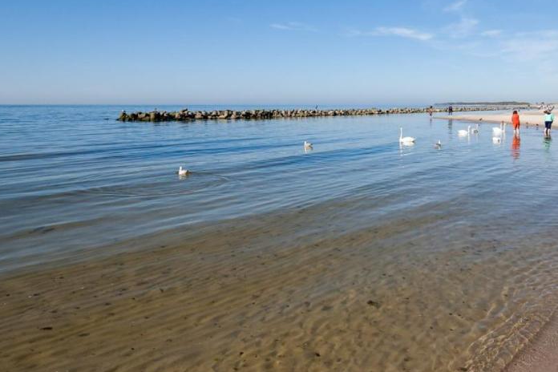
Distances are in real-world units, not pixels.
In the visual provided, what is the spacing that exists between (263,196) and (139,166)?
34.9 ft

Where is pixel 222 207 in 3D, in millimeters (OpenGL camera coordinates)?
(-1554, -574, -13691)

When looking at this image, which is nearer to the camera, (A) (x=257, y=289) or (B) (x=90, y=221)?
(A) (x=257, y=289)

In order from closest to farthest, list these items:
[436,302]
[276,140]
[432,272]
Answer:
[436,302], [432,272], [276,140]

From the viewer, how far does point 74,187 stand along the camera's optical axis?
18.0 m

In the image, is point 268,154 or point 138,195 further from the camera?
point 268,154

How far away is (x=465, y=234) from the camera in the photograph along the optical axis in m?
9.43

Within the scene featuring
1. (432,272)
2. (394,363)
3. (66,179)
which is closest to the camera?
(394,363)

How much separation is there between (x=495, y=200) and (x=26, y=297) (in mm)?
11596

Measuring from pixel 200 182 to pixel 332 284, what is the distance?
1140 cm

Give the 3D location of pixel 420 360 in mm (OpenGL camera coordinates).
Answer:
(1768, -2121, -5150)

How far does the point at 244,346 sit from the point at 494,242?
5880mm

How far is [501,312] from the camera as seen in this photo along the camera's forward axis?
594 cm

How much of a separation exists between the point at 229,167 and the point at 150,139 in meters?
19.4

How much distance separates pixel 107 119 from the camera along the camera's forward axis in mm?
76534

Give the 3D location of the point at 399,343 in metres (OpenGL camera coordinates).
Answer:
(1.63, -2.05, -5.56)

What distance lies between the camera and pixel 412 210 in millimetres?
11966

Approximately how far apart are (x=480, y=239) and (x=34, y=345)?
806 cm

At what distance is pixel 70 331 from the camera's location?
6955 mm

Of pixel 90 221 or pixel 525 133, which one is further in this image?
pixel 525 133

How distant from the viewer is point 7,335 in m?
7.06

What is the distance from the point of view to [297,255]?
9102mm

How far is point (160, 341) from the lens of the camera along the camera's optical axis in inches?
251
